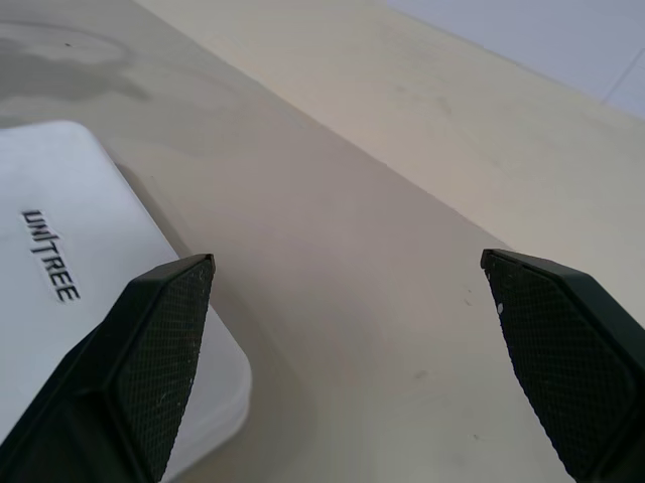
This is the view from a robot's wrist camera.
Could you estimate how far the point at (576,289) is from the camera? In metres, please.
0.071
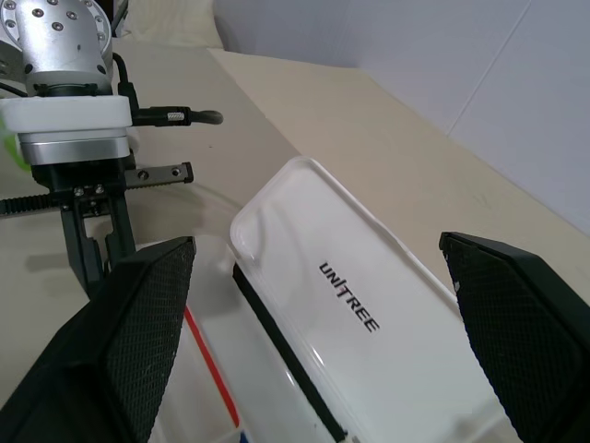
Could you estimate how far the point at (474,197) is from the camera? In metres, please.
0.545
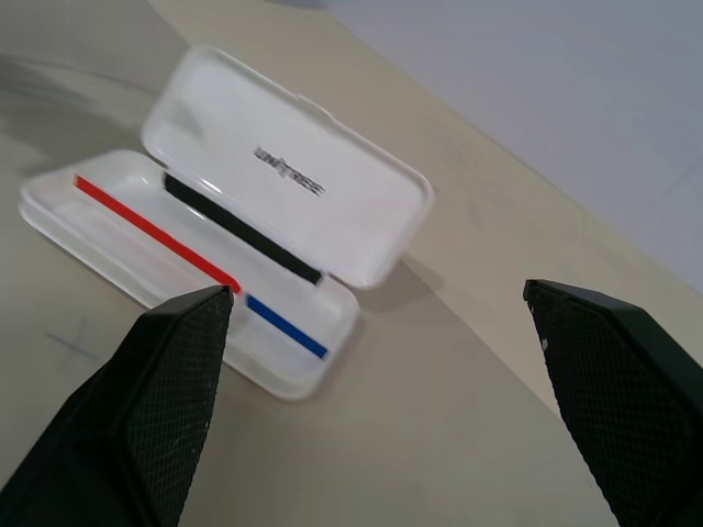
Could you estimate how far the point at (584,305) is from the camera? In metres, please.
0.079
